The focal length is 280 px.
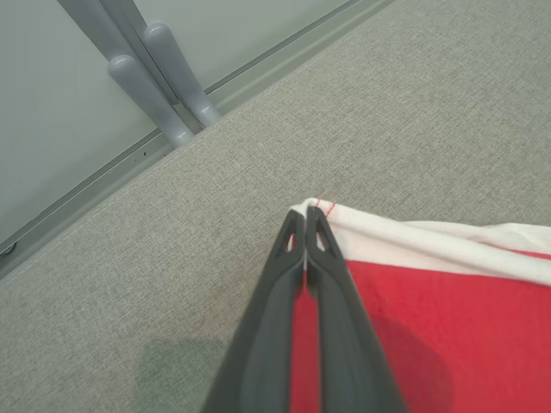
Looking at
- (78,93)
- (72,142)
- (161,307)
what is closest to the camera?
(161,307)

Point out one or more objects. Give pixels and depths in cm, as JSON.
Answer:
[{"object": "garment", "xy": [504, 321], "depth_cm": 12.6}]

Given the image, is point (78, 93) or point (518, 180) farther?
point (78, 93)

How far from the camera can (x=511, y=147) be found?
16.9 centimetres

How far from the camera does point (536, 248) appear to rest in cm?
13.9

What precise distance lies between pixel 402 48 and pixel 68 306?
0.290 meters

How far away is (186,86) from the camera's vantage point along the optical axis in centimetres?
48.1

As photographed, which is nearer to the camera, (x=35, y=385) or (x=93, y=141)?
(x=35, y=385)

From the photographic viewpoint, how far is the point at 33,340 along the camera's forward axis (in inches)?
6.37

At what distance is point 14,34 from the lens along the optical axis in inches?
11.38

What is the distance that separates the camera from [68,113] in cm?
39.8

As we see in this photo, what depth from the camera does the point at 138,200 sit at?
0.188m

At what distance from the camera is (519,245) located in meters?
0.140

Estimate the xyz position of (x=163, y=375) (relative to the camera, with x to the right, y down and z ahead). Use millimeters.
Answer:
(-57, 87, 147)

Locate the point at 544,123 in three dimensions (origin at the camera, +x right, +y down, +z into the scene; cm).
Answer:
(18.8, -5.8, 17.3)

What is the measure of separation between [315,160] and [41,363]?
0.194m

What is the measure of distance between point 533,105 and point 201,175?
0.240m

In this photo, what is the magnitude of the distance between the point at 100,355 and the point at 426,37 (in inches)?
12.29
